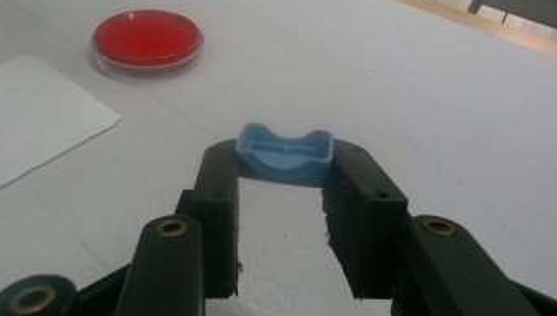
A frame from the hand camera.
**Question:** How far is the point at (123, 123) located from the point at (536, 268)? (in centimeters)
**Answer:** 22.9

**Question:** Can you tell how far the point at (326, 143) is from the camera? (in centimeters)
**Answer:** 8.9

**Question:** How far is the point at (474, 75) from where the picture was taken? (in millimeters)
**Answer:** 306

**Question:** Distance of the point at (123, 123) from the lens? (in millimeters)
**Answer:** 209

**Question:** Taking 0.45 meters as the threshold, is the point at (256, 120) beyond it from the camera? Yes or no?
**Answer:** No

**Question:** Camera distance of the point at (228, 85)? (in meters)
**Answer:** 0.250

